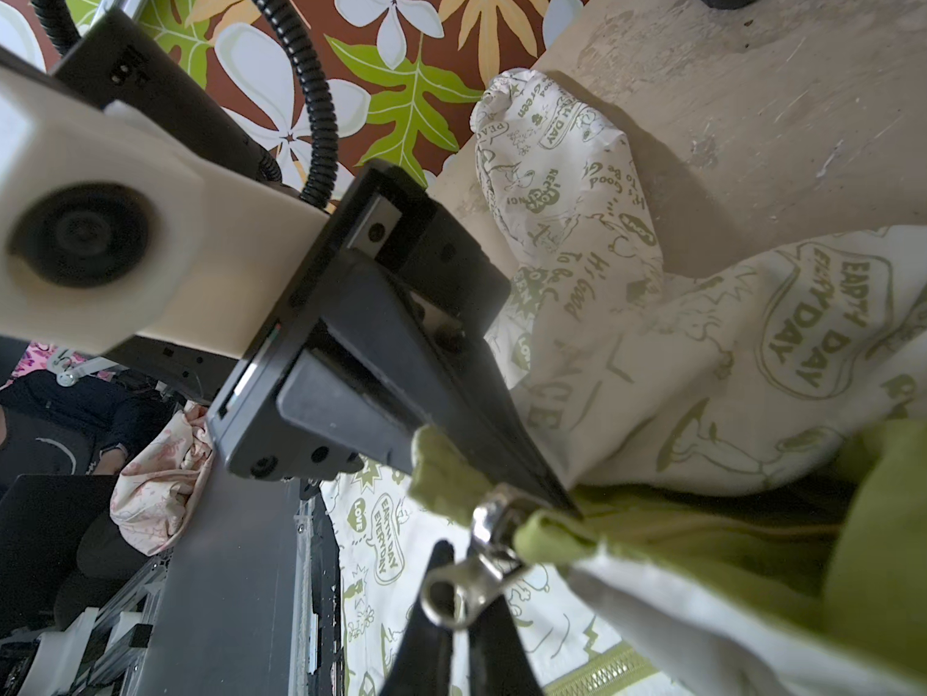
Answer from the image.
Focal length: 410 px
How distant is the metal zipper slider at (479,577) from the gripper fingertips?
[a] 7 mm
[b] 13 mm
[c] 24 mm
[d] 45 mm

c

